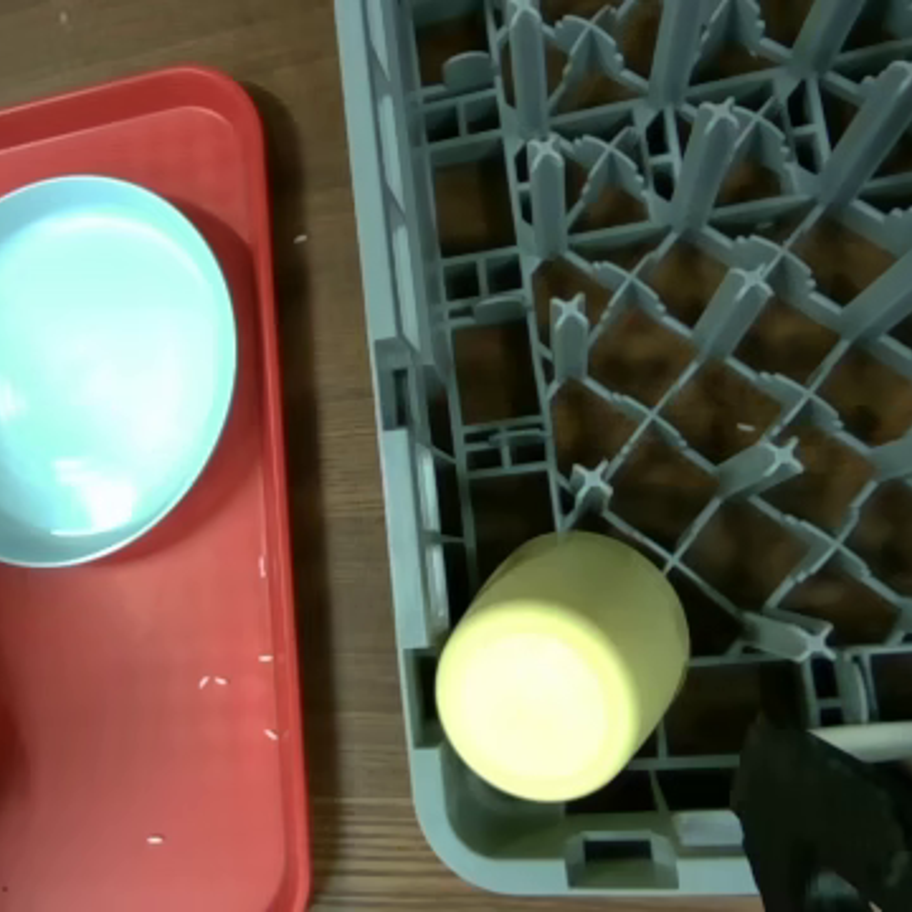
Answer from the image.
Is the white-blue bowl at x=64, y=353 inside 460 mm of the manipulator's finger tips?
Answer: yes
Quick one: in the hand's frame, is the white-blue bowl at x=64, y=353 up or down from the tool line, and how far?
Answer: down by 50 mm
